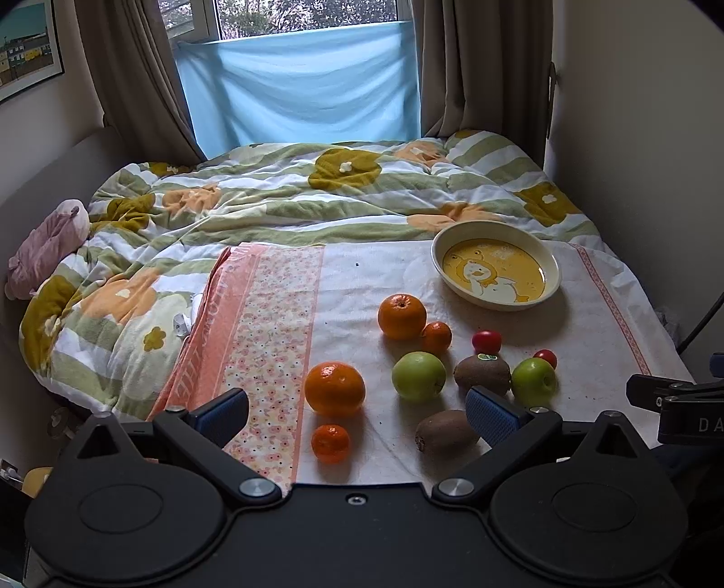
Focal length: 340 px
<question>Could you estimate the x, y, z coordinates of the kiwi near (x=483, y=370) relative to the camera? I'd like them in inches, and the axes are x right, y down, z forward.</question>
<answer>(5.2, 2.3, 13.0)</answer>
